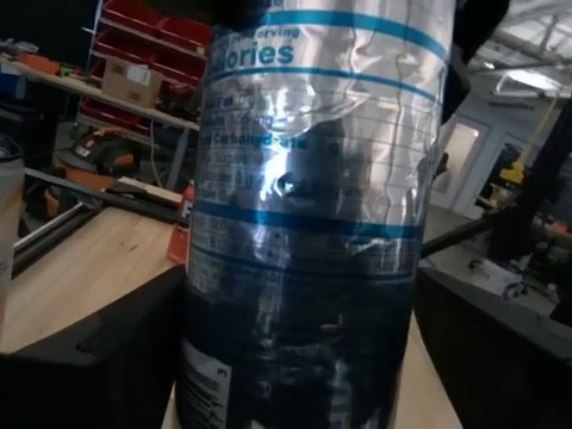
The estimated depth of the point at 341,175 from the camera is 75 millimetres.
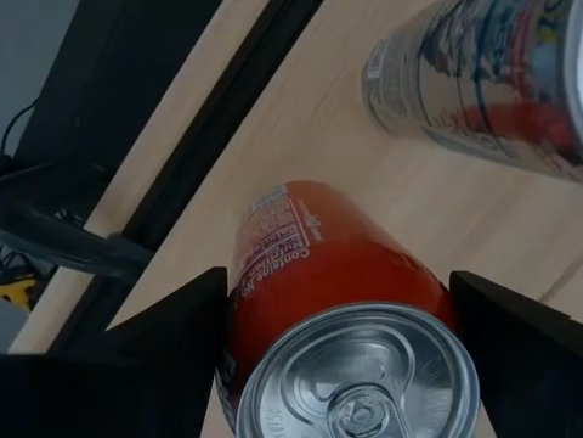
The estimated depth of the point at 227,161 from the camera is 192 millimetres.
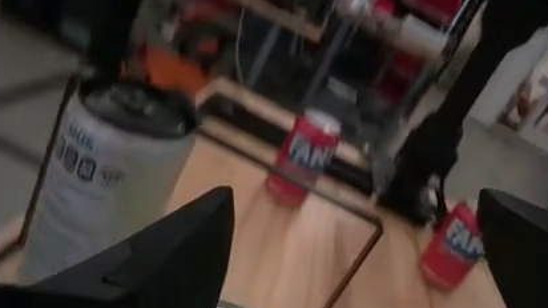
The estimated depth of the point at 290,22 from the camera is 2571 millimetres.
